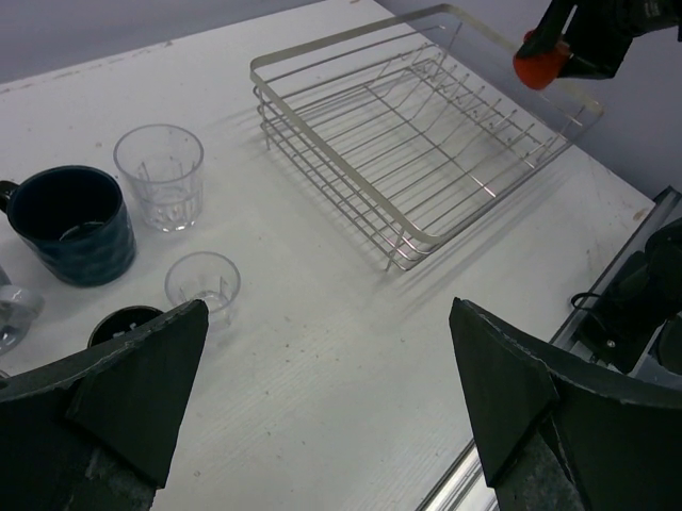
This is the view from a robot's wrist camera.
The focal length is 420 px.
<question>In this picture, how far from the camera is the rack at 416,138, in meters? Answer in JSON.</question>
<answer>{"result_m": 0.634}</answer>
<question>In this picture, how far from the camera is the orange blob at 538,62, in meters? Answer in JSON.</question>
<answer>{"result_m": 0.525}</answer>
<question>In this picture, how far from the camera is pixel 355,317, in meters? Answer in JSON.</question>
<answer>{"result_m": 0.453}</answer>
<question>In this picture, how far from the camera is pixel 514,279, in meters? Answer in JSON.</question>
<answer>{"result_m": 0.528}</answer>
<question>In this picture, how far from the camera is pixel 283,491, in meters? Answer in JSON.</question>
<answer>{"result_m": 0.351}</answer>
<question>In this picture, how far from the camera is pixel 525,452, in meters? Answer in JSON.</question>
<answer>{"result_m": 0.098}</answer>
